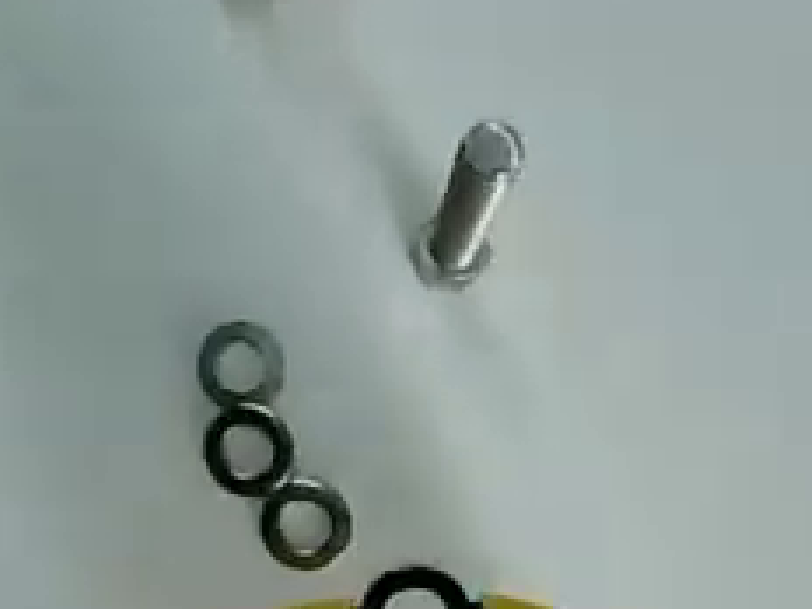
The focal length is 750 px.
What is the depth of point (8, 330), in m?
0.156
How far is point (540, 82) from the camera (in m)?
0.171
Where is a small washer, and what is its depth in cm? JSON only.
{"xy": [302, 488], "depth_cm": 15.0}
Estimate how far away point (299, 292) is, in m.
0.159
